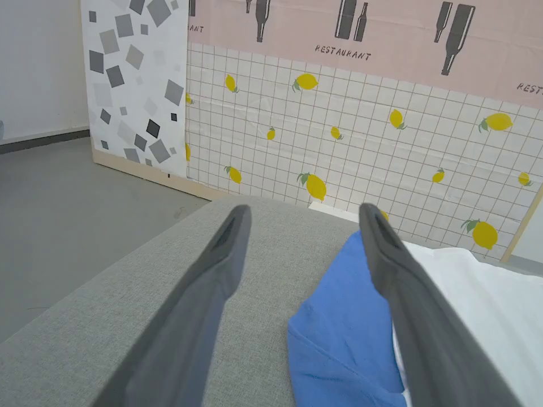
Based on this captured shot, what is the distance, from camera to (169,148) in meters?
1.27

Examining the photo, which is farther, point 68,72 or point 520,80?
point 68,72

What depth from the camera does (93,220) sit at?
1.11 metres

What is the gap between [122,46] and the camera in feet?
3.76

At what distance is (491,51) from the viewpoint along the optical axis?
700mm

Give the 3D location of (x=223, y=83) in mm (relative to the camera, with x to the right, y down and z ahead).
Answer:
(-180, -452, 1046)

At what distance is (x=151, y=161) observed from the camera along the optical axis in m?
1.35

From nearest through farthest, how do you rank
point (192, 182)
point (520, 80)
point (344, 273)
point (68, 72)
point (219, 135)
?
point (344, 273) < point (520, 80) < point (219, 135) < point (192, 182) < point (68, 72)

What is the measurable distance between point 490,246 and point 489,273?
0.64 m

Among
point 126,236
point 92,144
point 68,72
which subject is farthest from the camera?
point 68,72

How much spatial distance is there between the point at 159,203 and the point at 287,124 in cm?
67.2

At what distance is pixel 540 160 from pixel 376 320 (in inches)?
33.63

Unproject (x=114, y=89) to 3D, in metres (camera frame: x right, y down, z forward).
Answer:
(-0.696, -0.508, 1.254)

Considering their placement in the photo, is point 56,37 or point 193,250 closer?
point 193,250

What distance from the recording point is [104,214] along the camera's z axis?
3.772 ft

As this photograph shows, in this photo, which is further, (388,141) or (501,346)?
(388,141)

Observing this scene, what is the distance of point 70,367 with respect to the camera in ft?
0.79

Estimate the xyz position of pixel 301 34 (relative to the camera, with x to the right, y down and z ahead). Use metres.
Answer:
(0.097, -0.550, 0.874)

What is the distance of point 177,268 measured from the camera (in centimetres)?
35.0

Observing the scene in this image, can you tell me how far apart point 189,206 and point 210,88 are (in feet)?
1.66

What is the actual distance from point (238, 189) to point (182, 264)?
0.87 meters

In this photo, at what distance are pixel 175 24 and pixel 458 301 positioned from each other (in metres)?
1.20

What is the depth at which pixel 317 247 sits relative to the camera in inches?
16.51
